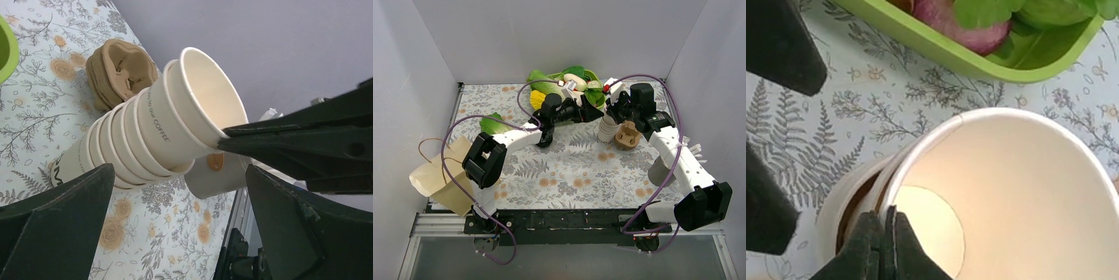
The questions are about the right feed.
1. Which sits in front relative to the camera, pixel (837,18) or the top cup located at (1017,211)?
top cup located at (1017,211)
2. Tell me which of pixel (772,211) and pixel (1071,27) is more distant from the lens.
pixel (1071,27)
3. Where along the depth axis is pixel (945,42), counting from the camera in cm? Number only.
33.9
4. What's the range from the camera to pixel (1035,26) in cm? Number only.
39.0
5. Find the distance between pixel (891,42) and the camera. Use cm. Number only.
41.5
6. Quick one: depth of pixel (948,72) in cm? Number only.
42.5
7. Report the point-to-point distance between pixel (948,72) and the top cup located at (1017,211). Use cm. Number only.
24.3
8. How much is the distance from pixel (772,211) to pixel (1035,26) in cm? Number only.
31.4
